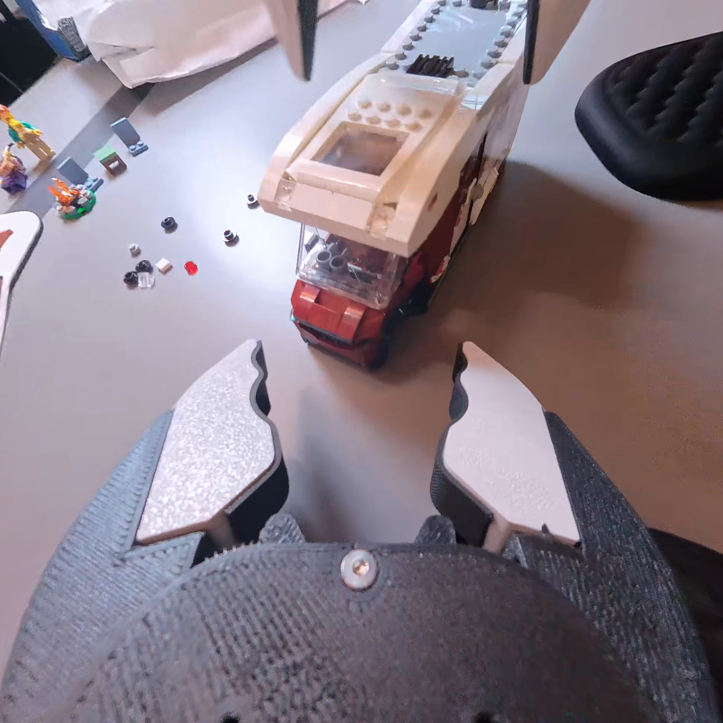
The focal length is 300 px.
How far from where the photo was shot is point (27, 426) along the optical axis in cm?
17.8

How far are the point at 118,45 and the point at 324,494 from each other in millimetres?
489

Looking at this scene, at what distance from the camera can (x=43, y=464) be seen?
16.7 centimetres

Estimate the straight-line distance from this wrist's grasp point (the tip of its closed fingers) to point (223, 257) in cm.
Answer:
13.3

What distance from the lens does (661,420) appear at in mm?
133

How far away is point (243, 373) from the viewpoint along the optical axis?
10.2 cm

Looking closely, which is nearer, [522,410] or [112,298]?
[522,410]

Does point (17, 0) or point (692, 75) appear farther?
point (17, 0)

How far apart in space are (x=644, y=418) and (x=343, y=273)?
148 mm

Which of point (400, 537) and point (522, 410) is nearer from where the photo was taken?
point (522, 410)

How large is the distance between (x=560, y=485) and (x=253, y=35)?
1.546ft

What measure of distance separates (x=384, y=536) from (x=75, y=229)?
325mm

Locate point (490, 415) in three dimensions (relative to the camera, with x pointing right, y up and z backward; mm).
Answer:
(36, -15, -86)

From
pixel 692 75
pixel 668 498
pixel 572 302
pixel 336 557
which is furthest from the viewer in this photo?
pixel 692 75

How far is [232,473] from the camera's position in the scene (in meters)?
0.069

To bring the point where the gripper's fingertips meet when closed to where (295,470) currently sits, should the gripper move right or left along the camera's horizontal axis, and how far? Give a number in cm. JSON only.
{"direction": "left", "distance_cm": 3.1}

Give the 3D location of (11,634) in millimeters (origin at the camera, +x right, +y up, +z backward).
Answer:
(-156, -121, -135)

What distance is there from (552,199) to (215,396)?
0.221 metres

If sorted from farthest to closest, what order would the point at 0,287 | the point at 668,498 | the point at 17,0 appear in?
the point at 17,0, the point at 0,287, the point at 668,498

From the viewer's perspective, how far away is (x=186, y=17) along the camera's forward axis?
314 millimetres

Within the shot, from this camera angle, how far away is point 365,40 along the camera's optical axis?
11.88 inches

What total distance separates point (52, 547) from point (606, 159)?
1.234 ft

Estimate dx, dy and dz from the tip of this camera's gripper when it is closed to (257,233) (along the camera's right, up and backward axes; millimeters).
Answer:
(-74, 82, -72)

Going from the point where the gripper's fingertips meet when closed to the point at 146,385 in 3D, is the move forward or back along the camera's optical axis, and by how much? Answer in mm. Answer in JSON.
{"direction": "forward", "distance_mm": 34}

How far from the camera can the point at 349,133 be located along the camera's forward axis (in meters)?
0.118

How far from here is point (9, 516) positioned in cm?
15.7

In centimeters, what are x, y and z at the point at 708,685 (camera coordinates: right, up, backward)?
(9.9, -9.2, -8.6)
